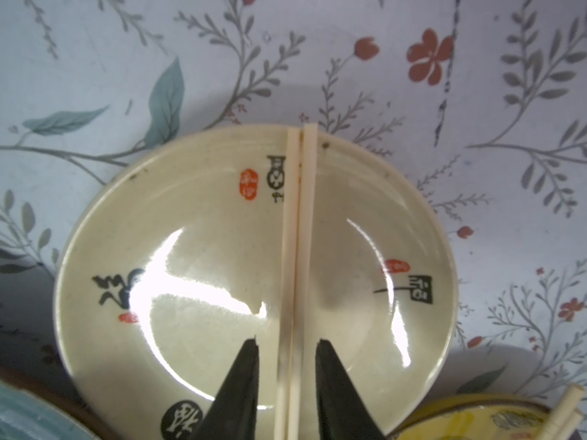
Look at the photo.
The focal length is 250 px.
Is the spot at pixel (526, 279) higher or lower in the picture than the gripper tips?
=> The spot at pixel (526, 279) is higher in the picture.
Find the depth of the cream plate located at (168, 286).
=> Approximately 0.101 meters.
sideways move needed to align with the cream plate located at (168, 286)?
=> It comes to 0.049 meters to the left.
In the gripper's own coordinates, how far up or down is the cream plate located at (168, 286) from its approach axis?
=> 0.018 meters up in the wrist view.
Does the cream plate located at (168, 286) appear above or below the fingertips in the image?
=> In the image, the cream plate located at (168, 286) is above the fingertips.
